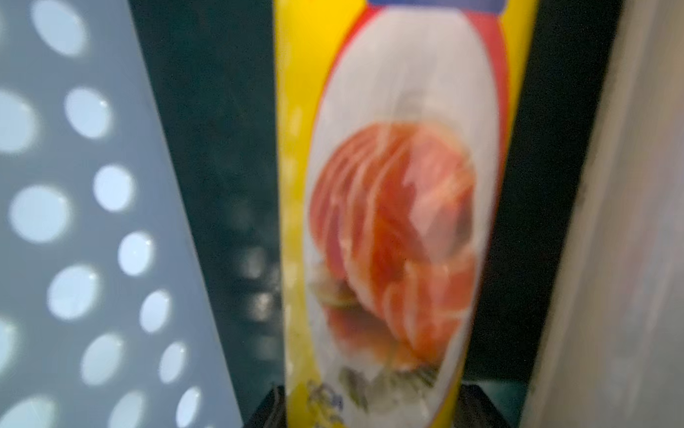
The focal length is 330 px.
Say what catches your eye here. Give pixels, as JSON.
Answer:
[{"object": "basket", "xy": [12, 238]}, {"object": "yellow roll", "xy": [396, 218]}]

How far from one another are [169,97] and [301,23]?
0.054 metres

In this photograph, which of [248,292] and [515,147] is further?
[248,292]

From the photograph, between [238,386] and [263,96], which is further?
[238,386]

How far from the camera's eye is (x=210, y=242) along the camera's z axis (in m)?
0.103

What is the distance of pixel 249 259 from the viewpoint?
0.102m

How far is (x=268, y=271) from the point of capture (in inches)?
4.02

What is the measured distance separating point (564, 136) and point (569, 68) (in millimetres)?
14

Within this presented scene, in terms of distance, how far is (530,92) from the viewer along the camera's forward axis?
0.244ft

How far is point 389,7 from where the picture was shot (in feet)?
0.165

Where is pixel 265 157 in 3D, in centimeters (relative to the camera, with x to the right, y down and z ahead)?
(-2.0, -1.4, 9.3)

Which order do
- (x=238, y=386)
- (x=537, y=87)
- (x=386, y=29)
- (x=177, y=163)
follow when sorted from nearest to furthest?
1. (x=386, y=29)
2. (x=537, y=87)
3. (x=177, y=163)
4. (x=238, y=386)

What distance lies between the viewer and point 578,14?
0.222 feet

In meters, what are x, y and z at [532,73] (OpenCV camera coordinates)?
(0.043, -0.030, 0.073)

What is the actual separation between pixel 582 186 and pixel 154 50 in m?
0.111

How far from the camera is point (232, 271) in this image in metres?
0.104

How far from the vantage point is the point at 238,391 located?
119mm
